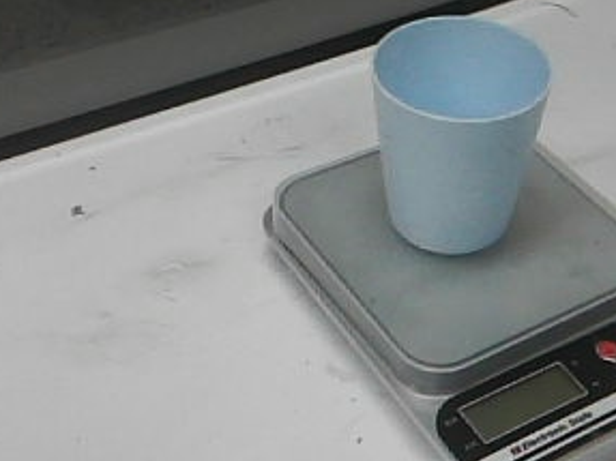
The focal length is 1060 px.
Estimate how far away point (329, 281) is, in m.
0.470
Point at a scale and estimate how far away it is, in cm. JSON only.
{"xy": [539, 354], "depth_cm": 45.8}
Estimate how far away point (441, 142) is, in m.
0.418
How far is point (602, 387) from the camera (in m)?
0.450
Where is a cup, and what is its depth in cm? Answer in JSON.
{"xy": [460, 82], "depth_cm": 46.4}
